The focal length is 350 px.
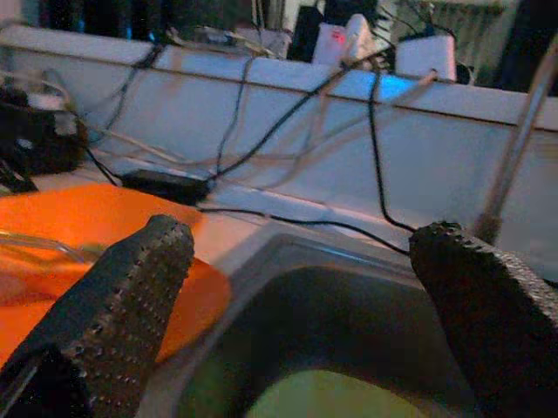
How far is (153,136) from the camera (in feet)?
2.020

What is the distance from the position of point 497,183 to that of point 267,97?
0.330 m

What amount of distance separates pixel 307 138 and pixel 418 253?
437 mm

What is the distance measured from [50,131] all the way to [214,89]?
0.295 m

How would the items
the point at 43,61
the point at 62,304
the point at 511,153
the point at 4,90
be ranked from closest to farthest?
the point at 62,304
the point at 511,153
the point at 4,90
the point at 43,61

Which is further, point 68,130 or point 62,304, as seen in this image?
point 68,130

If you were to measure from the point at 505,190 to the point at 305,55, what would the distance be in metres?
0.345

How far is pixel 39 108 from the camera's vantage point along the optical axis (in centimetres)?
58.7

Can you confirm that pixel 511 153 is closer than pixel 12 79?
Yes

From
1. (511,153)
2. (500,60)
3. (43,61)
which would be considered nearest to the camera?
(511,153)

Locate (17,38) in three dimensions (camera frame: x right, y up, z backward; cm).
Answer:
(-49.6, 31.6, -66.3)

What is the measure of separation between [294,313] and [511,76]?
0.461 meters

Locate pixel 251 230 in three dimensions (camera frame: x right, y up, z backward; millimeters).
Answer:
(-40, -38, -515)

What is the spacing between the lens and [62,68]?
2.172ft

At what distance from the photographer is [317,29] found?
21.26 inches

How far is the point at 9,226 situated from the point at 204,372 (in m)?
0.220

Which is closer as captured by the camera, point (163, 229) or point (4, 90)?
point (163, 229)

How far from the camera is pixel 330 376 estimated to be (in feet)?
1.286

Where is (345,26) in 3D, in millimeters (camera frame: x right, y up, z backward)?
(101, 267, -520)

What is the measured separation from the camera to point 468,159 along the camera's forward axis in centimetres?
45.6

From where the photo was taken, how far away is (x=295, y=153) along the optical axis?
535 mm

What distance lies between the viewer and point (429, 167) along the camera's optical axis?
47.4cm

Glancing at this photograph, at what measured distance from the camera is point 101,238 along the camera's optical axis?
0.369m
